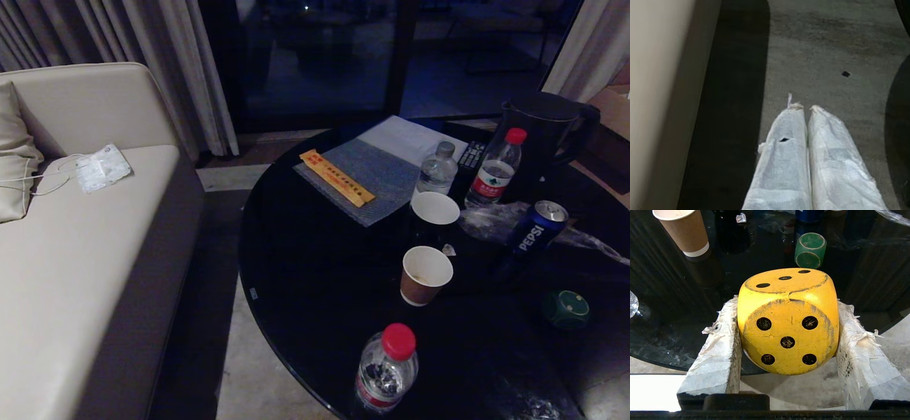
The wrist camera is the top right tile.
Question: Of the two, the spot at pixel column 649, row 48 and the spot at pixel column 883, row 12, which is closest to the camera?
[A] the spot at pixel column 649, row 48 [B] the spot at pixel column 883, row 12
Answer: A

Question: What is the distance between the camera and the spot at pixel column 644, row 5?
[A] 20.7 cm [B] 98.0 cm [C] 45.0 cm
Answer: C

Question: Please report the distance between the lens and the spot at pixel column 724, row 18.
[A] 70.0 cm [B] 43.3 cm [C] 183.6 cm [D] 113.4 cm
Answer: D

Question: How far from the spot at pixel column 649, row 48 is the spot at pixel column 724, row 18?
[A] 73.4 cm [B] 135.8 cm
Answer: A

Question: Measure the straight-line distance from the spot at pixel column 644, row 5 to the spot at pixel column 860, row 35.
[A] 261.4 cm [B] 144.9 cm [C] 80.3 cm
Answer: C

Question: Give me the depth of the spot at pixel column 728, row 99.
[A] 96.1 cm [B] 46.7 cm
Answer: A

